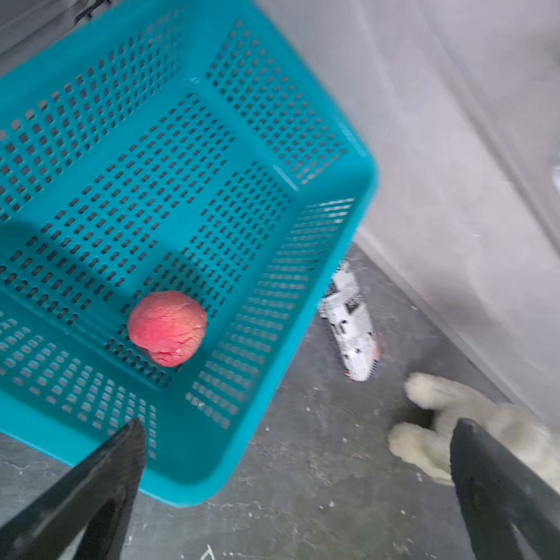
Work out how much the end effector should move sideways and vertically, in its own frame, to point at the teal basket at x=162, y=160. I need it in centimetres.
14.3 centimetres left, 2.6 centimetres up
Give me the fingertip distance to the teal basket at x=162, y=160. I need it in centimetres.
31.8 centimetres
